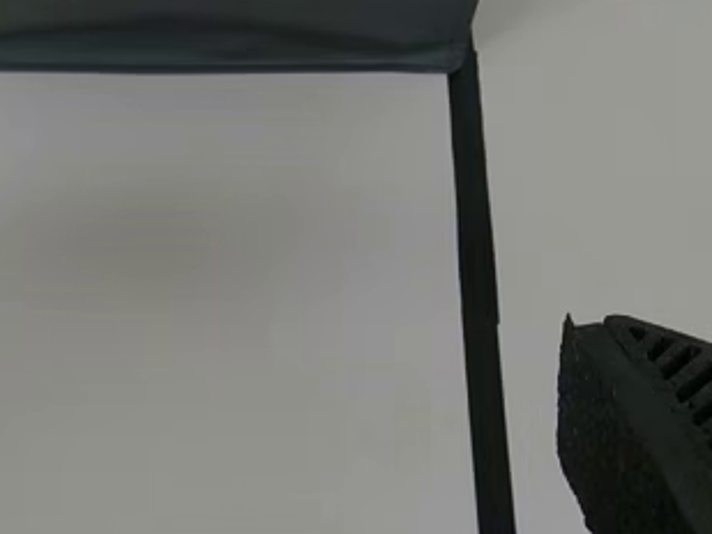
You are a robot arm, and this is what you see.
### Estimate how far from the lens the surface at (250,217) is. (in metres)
0.489m

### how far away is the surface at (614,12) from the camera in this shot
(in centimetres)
57.4cm

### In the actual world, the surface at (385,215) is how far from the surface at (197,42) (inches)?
5.7in

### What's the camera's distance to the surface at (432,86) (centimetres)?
53.8cm

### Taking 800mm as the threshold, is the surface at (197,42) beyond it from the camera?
no

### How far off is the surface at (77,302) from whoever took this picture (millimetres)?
459mm

